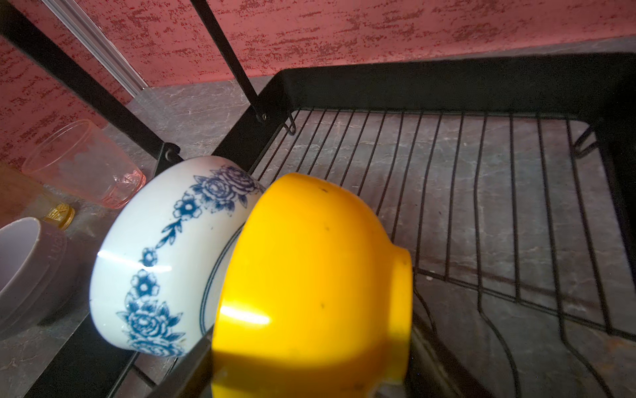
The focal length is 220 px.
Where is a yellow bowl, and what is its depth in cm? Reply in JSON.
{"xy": [312, 326], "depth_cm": 6.8}
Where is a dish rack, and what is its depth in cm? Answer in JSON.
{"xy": [458, 144], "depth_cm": 21.1}
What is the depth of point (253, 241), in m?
0.076
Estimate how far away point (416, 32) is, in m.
0.317
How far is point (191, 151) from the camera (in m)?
0.347
